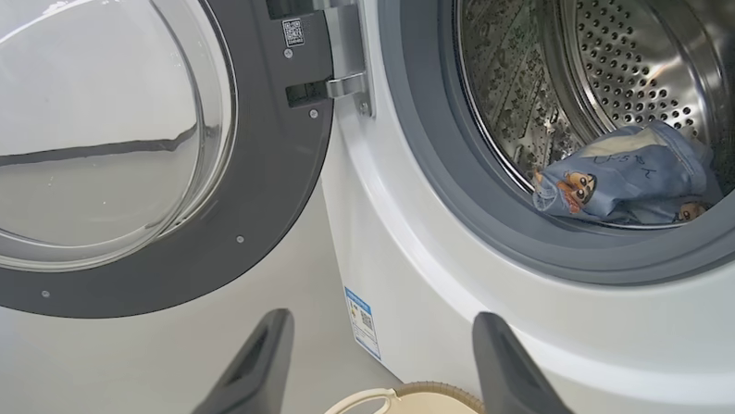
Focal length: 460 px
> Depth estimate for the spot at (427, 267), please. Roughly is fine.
0.44 m
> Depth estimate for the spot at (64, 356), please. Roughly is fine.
0.71 m
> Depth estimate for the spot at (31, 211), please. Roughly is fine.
0.35 m
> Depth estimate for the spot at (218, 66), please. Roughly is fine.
0.38 m
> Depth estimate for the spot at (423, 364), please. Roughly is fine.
0.51 m
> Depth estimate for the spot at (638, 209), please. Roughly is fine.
0.35 m
